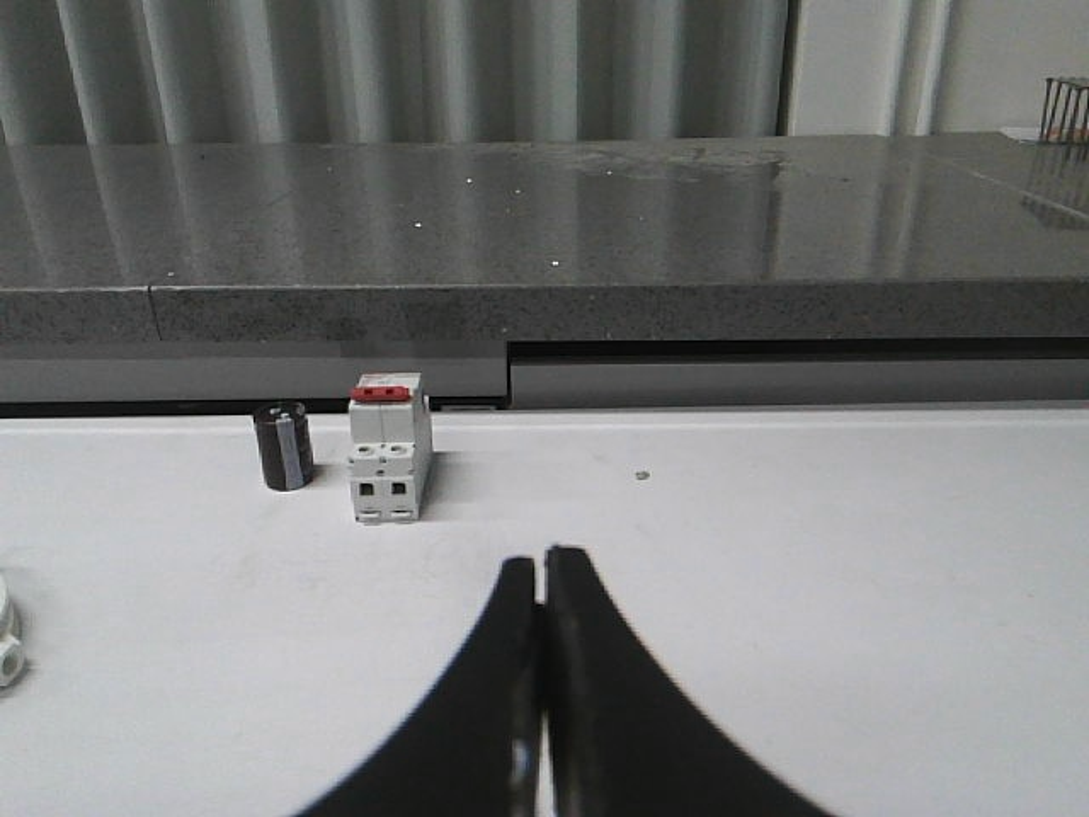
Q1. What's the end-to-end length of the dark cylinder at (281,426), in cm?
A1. Approximately 5.0 cm

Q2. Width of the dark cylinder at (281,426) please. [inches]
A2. Approximately 1.1 in

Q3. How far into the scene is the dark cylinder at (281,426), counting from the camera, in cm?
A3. Approximately 47.1 cm

